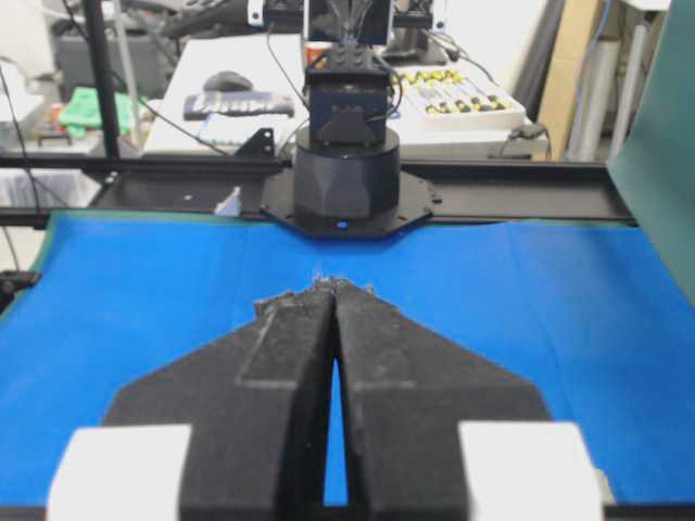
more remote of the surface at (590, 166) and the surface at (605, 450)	The surface at (590, 166)
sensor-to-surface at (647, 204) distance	84 cm
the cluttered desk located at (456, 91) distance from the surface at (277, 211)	63 cm
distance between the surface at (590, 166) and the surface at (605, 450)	55 cm
